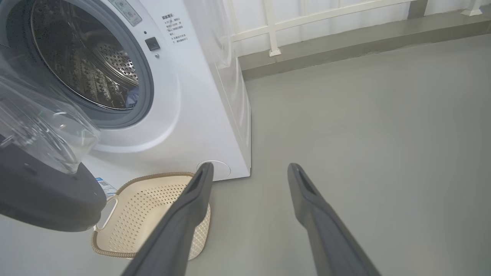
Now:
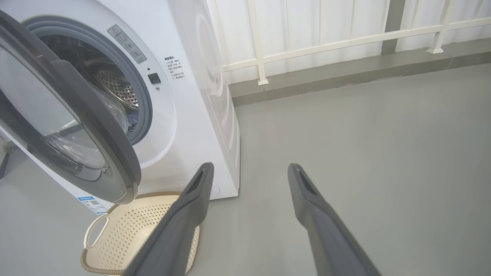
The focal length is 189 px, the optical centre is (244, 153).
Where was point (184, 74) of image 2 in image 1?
[186, 36]
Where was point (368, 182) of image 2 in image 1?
[393, 161]
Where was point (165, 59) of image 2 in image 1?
[162, 18]
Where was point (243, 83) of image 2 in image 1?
[253, 55]
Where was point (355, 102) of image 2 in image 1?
[378, 73]
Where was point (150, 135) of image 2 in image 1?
[153, 112]
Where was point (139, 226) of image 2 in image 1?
[149, 207]
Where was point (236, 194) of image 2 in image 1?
[248, 174]
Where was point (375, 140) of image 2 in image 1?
[401, 114]
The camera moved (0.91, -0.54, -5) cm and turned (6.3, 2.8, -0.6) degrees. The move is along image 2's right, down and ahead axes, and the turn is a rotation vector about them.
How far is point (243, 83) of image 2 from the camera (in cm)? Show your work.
Match in image 1: (253, 55)
Lens distortion: small
Corrected for the turn = (253, 55) rotated by (-6.3, -2.8, 0.6) degrees = (244, 80)
Parallax in y = 80 - 83 = -3 px, too small to triangulate
Estimated depth ~ 140.2 cm
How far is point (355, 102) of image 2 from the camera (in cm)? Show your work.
Match in image 1: (378, 73)
Lens distortion: small
Corrected for the turn = (378, 73) rotated by (-6.3, -2.8, 0.6) degrees = (361, 100)
Parallax in x = 361 - 355 = 6 px, too small to triangulate
Estimated depth ~ 103.0 cm
